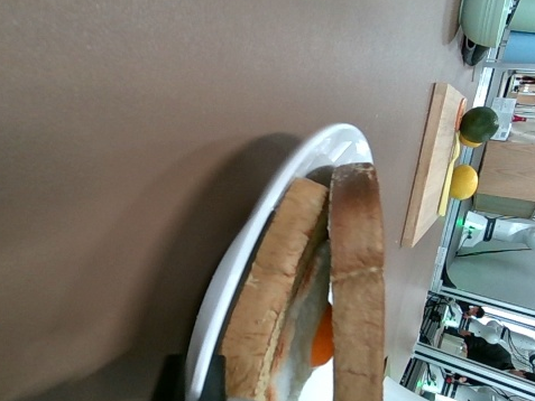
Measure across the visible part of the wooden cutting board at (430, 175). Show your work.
Physical span: about 23.3 cm
Edges: (415, 245), (450, 85)
Span in the image = sqrt((450 - 415)^2 + (245 - 85)^2) = 164 px
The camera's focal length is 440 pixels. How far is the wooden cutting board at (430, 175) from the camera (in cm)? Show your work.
Depth = focal length * physical span / span in the image = 440 * 23.3 / 164 = 62.5 cm
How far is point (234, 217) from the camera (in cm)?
18.8
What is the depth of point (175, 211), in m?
0.154
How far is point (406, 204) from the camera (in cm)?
57.7
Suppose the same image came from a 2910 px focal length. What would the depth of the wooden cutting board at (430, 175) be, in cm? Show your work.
Depth = focal length * physical span / span in the image = 2910 * 23.3 / 164 = 413.4 cm
